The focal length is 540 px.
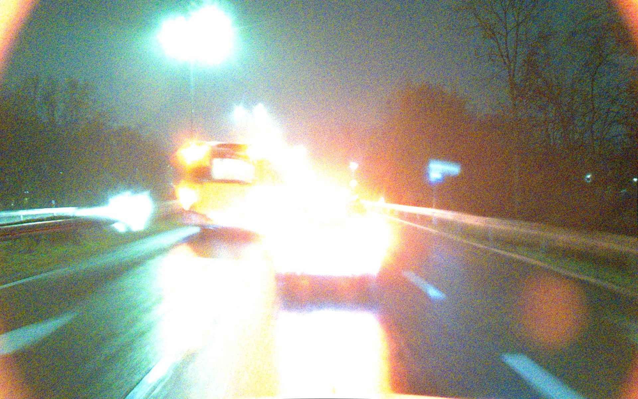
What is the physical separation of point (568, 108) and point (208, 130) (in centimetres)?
2592

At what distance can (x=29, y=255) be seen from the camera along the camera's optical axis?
38.2ft

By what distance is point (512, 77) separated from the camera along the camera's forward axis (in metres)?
33.3

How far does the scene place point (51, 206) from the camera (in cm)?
3448

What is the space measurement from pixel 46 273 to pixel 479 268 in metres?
8.73

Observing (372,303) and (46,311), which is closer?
(46,311)

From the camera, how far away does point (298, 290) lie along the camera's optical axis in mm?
8437

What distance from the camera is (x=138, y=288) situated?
858 centimetres

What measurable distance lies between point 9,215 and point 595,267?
28.9m

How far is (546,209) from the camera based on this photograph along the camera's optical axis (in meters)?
20.7

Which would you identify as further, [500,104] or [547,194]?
[500,104]

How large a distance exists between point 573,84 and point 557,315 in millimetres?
35847

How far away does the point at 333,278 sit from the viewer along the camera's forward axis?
8.22m

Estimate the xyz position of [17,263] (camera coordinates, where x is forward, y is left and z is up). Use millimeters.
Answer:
(10767, 6166, -1292)

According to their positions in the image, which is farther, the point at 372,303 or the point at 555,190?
the point at 555,190

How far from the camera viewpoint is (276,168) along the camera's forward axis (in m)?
25.9

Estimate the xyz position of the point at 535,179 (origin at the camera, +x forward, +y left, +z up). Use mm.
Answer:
(23035, -9068, 710)

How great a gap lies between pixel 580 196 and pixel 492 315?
16989mm

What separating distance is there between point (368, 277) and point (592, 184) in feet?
58.2

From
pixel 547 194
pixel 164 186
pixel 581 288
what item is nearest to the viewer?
pixel 581 288

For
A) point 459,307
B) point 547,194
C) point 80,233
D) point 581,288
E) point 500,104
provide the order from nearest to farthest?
point 459,307
point 581,288
point 80,233
point 547,194
point 500,104

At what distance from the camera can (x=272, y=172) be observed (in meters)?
25.2

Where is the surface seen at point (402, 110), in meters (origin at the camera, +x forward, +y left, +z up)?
(40.11, -5.84, 6.13)
